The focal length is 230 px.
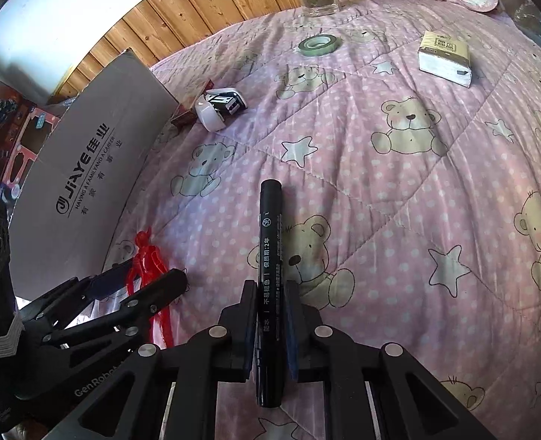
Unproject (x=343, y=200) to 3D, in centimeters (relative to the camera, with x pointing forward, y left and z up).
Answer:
(13.4, -4.4, 1.2)

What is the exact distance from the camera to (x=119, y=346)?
2.93 inches

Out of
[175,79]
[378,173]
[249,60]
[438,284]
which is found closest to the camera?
[438,284]

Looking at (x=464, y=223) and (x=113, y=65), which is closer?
(x=464, y=223)

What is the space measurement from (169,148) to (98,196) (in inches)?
3.85

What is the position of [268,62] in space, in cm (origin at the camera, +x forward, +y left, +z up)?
(24.4, 0.2, 20.0)

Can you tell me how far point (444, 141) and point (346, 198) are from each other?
88 mm

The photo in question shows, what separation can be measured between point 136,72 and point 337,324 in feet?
1.071

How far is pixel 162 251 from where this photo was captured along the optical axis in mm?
175

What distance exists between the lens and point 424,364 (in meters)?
0.078

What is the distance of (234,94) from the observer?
20.0 cm

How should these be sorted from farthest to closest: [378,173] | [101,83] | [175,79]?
1. [175,79]
2. [101,83]
3. [378,173]

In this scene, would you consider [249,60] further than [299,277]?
Yes

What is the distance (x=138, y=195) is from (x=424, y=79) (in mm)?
313

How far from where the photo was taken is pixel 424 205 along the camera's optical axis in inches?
4.41

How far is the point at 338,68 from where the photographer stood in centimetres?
19.1

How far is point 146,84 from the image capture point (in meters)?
0.226

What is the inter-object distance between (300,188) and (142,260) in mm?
130

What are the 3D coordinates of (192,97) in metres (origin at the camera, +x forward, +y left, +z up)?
(0.241, 0.094, 0.148)

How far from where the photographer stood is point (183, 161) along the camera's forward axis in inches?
8.30

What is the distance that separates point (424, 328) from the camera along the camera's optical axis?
3.40 inches

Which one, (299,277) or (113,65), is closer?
(299,277)

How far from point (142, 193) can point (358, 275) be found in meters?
0.223
